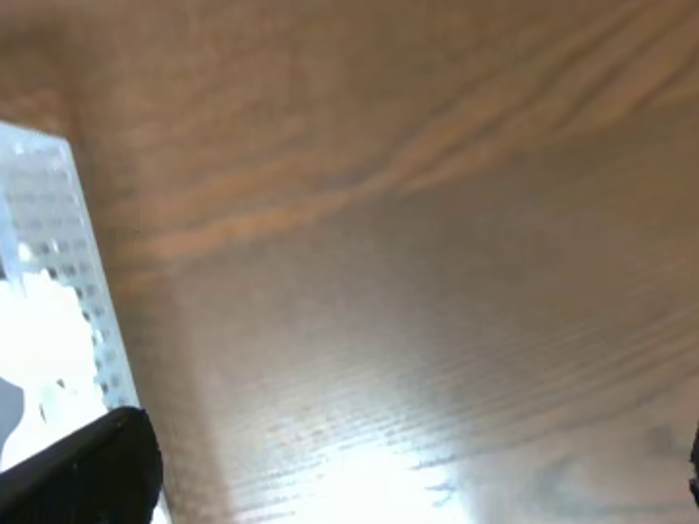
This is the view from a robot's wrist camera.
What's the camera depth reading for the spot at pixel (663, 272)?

Along the camera's viewing axis, the spot at pixel (663, 272) is 13.8in out.

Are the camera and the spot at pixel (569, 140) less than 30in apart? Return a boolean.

true

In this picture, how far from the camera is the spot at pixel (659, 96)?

The estimated depth of the spot at pixel (659, 96) from the camera is 13.4in.

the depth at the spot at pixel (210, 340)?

The estimated depth of the spot at pixel (210, 340) from the camera is 15.5in.

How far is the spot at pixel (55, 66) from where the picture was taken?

The camera depth at the spot at pixel (55, 66) is 15.3in.

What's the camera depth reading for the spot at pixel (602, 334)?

The distance from the camera to the spot at pixel (602, 334) is 14.2in.

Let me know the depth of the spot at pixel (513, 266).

The spot at pixel (513, 266) is at a depth of 14.3in.

